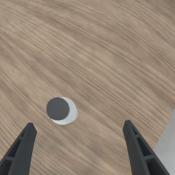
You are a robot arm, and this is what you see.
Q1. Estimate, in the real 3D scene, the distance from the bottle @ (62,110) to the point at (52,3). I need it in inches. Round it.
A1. 17 inches

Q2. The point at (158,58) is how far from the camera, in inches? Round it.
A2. 13 inches

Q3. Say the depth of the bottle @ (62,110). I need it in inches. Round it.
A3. 6 inches

